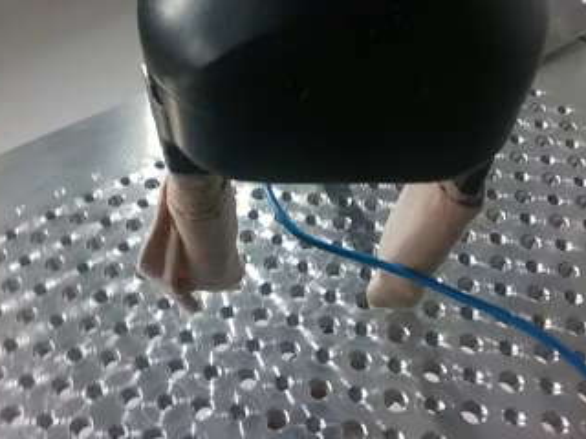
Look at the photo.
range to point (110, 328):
0.23 metres.
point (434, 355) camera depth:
0.22 metres.
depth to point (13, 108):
0.33 metres.
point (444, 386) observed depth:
0.21 metres.
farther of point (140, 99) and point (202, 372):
Point (140, 99).
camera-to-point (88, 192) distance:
0.28 metres.
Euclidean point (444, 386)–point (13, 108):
0.29 metres.
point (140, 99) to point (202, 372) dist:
0.18 metres.
